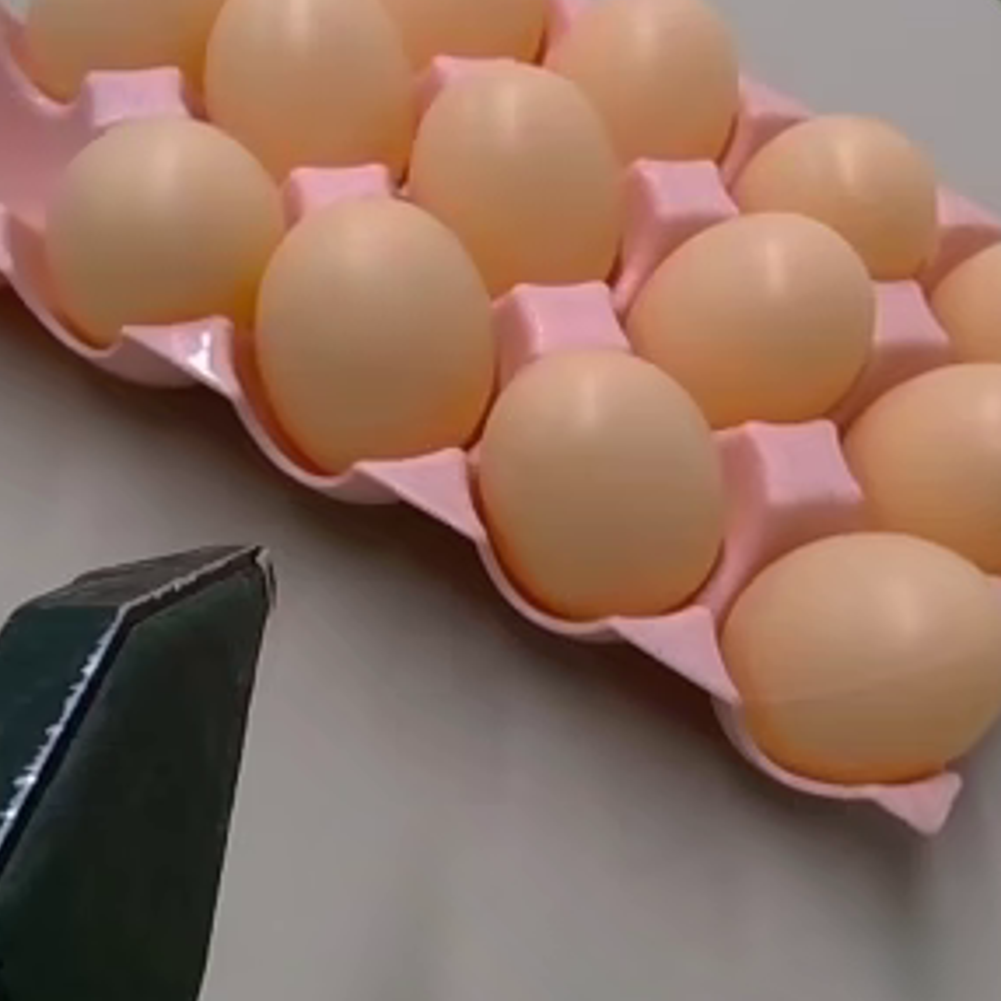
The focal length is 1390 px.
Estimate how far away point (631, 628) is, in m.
0.211
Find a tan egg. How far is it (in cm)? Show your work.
Location: (873, 649)
Endpoints: (871, 533), (871, 782)
Apparent span = 782 − 533 = 249 px
Physical span ≈ 3.8 cm
Depth = focal length × physical span / apparent span = 1390 × 3.8 / 249 = 21.2 cm
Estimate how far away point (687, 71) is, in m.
0.279
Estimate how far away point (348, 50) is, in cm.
25.5
